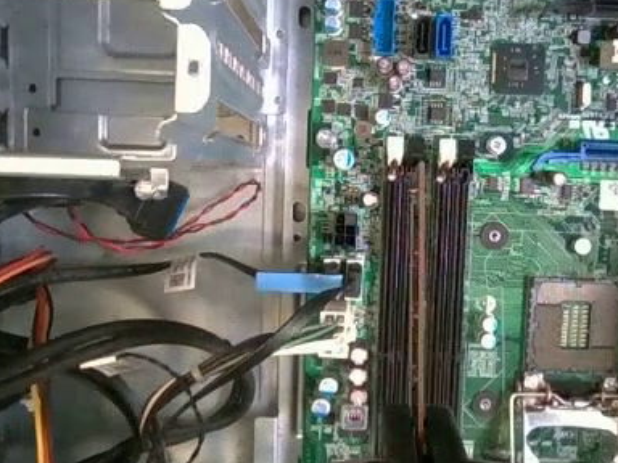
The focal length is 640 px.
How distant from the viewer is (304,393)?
28.3 centimetres

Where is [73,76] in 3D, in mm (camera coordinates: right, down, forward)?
(-102, -68, 288)

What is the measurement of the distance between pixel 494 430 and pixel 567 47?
0.559ft

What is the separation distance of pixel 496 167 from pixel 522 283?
5.2cm

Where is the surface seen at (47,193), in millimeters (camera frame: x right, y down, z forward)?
(-75, -11, 190)

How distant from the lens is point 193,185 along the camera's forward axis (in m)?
0.284

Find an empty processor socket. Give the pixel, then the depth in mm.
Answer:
(564, 322), 270 mm

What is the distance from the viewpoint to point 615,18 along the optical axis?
25.7 centimetres

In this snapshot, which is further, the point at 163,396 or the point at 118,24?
the point at 118,24

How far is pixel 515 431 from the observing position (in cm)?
27.3

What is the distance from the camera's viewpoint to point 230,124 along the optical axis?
22.4 centimetres

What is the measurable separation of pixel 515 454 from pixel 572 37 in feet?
0.597

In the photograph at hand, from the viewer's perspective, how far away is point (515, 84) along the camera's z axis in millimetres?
262

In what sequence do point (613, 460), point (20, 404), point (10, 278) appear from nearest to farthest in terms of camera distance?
point (10, 278) → point (613, 460) → point (20, 404)

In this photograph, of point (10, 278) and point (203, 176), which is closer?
point (10, 278)

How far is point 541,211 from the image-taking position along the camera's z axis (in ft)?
0.877

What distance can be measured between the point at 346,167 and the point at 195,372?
0.103 metres

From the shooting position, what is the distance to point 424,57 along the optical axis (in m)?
0.260
